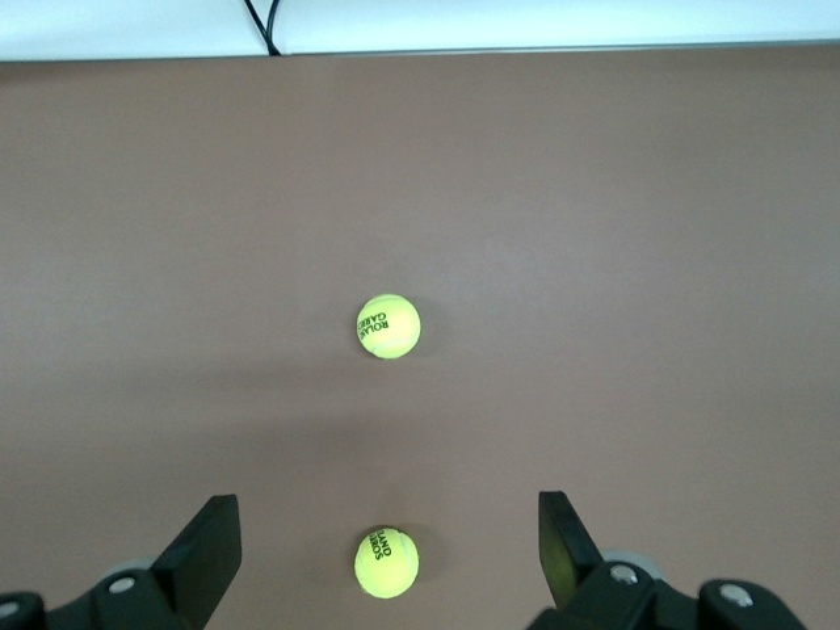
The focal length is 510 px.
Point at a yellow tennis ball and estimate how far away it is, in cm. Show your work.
Position in the image: (386, 558)
Endpoints: (355, 563), (418, 563)
Span in pixels = 418 - 355 = 63 px
Physical span ≈ 6.5 cm
Distance = focal length · physical span / span in pixels = 510 · 6.5 / 63 = 52.6 cm
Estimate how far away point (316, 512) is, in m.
0.57
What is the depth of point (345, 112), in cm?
57.4
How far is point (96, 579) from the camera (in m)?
0.56
